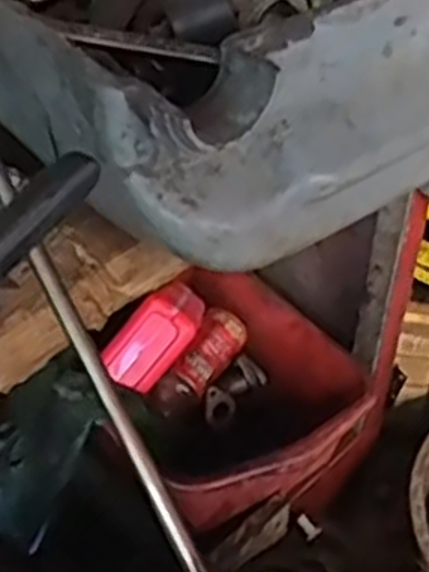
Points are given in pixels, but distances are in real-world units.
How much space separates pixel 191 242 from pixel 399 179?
0.418 feet

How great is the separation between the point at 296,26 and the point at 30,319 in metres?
0.202

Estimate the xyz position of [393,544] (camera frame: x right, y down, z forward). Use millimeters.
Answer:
(206, 297, 1095)

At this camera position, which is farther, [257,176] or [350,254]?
[350,254]

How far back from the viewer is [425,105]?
1.683 feet

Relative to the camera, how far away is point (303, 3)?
0.601m

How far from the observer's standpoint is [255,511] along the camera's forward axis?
88.1 centimetres

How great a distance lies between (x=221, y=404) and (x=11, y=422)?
216 mm

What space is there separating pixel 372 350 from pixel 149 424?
22.4 centimetres

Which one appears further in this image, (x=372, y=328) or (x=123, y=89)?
(x=372, y=328)

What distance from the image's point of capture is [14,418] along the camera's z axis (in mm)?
910

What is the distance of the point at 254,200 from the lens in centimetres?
47.4

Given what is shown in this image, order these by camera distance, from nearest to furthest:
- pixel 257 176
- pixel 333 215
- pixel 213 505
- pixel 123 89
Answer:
pixel 123 89 → pixel 257 176 → pixel 333 215 → pixel 213 505

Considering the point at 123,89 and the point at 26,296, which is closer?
the point at 123,89

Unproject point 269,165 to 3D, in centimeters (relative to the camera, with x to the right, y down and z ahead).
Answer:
(2.7, -6.0, 48.0)

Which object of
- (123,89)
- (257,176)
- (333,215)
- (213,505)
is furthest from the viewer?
(213,505)

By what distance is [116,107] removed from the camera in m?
0.435

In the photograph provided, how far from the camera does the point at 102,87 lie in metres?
0.431

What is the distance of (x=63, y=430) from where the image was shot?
0.861m

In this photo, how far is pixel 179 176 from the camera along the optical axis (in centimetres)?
46.6

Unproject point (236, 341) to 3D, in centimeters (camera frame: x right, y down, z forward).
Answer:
(2.3, 5.9, 100.6)

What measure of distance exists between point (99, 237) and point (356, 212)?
0.144m

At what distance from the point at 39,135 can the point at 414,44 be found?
0.206m
